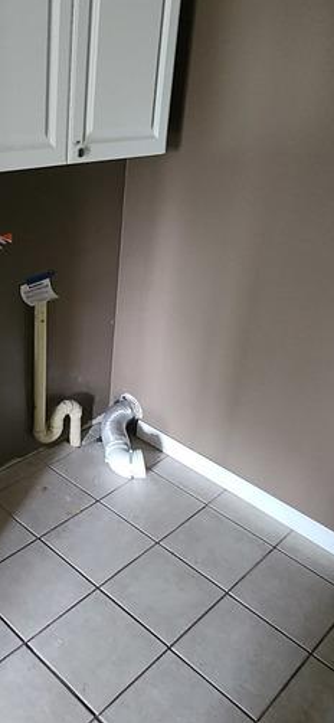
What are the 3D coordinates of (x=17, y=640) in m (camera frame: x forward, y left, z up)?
(1.92, 0.43, -0.79)

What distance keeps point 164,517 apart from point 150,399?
54cm

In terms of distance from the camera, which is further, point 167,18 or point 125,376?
point 125,376

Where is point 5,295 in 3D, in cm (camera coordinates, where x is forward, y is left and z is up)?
(224, 57, 24)

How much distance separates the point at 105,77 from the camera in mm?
1934

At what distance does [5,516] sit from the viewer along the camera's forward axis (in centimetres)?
236

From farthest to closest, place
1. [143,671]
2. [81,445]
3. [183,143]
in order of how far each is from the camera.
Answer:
[81,445] > [183,143] > [143,671]

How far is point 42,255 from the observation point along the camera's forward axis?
230cm

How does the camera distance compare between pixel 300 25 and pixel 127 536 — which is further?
pixel 127 536

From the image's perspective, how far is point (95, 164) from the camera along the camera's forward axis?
2352 millimetres

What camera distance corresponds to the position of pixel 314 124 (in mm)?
1995

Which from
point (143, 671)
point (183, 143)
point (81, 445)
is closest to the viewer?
point (143, 671)

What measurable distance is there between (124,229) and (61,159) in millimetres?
712

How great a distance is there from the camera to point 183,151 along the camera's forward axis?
2336 millimetres

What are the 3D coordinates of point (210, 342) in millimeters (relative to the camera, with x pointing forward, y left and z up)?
(2508, -157, 83)

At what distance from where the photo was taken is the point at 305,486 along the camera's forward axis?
2.43m

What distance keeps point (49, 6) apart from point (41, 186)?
62 cm

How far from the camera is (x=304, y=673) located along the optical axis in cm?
197

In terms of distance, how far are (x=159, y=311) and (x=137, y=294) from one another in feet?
0.41

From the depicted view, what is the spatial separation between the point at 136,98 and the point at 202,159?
0.35m

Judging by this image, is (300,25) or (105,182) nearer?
(300,25)

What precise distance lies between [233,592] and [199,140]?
59.8 inches

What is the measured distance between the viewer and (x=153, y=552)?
7.58 ft
